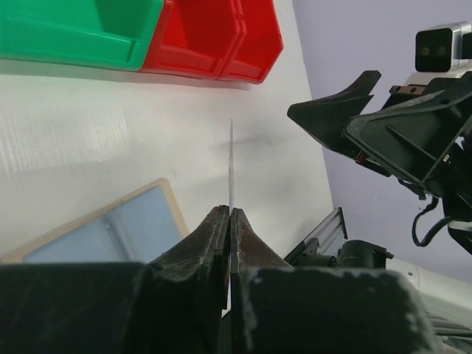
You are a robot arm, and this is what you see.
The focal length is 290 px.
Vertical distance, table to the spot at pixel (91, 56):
1 inch
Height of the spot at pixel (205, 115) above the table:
0 inches
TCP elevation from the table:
6 inches
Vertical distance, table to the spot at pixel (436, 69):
10 inches
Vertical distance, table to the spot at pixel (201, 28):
1 inch
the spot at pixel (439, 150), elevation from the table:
10 inches
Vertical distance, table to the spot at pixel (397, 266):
7 inches
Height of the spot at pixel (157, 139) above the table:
0 inches
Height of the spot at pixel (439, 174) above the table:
10 inches
